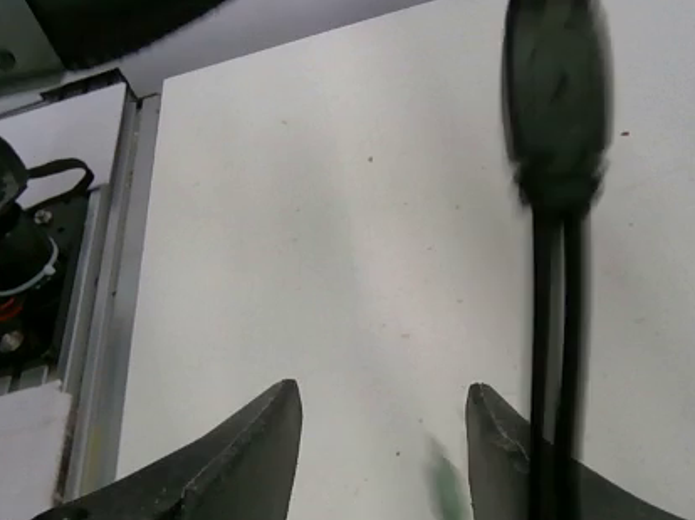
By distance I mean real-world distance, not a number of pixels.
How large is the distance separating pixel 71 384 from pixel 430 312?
0.885 feet

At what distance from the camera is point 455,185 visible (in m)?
0.532

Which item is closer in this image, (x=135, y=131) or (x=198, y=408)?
(x=198, y=408)

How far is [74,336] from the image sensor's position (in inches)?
20.82

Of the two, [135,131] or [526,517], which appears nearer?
[526,517]

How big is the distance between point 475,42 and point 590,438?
1.485 feet

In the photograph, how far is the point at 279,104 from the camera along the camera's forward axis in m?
0.687

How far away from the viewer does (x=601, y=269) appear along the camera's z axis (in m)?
0.434

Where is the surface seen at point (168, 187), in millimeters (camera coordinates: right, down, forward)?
(-165, -66, 638)

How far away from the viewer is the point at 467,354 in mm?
416

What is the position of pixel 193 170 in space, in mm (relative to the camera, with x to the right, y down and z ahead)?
(-143, -83, 647)

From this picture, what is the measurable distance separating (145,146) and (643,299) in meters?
0.523

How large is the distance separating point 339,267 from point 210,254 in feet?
0.387

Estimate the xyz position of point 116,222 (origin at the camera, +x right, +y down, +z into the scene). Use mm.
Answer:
(-211, -33, 633)

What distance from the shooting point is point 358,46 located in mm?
730

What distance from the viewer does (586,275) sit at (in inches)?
16.81

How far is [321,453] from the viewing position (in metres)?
0.395

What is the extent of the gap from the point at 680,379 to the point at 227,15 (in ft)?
2.081

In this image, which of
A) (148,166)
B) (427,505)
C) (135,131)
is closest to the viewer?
(427,505)

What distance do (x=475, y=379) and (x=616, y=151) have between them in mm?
235

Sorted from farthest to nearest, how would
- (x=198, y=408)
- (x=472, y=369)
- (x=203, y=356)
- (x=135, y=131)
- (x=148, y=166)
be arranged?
(x=135, y=131), (x=148, y=166), (x=203, y=356), (x=198, y=408), (x=472, y=369)

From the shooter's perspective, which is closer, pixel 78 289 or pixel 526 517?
pixel 526 517

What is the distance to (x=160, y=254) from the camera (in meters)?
0.572
